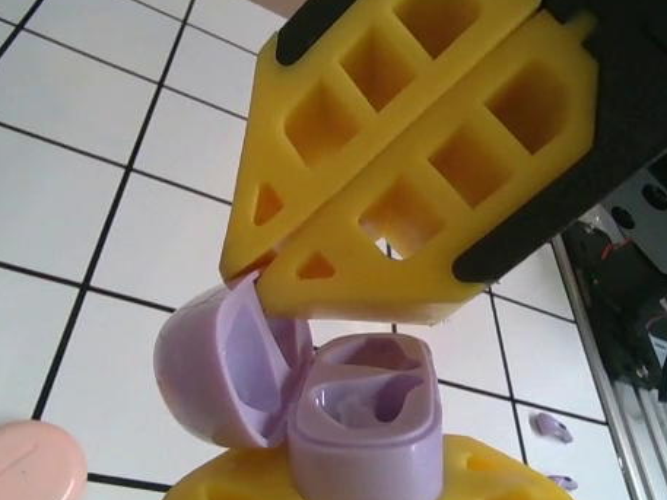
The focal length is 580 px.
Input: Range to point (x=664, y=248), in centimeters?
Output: 12.5 centimeters
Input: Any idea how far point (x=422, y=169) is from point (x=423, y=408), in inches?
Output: 1.3 inches
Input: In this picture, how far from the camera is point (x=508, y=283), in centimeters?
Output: 50.5 centimeters
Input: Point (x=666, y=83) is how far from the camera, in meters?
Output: 0.073 meters
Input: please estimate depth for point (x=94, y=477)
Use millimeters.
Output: 266 millimeters
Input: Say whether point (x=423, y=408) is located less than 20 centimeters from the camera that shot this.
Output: yep
